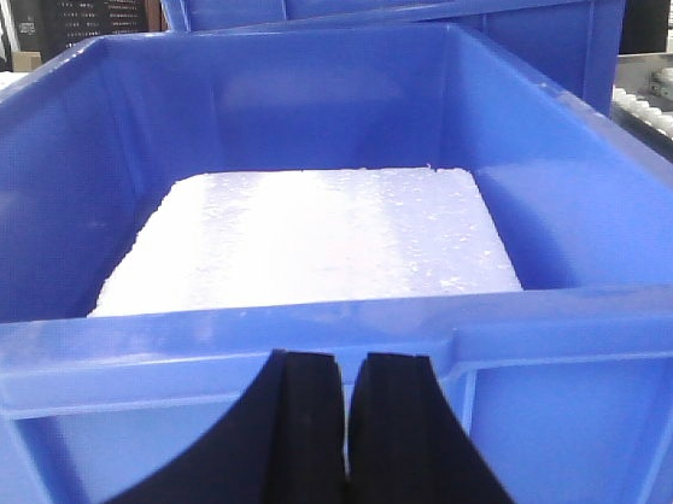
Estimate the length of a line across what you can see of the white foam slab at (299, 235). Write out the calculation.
Real size ≈ 24.6 cm
Edge pixels: (131, 246), (493, 224)
Apparent size = √((493 − 131)² + (246 − 224)²) = 363 px
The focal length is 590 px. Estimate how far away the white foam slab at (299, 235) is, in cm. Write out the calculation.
Distance from the camera = focal length × real size / apparent size = 590 × 24.6 / 363 = 40.0 cm
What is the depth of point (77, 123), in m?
0.463
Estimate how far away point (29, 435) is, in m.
0.174
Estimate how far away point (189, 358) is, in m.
0.155
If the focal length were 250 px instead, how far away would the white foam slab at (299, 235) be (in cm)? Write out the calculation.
Distance from the camera = focal length × real size / apparent size = 250 × 24.6 / 363 = 16.9 cm
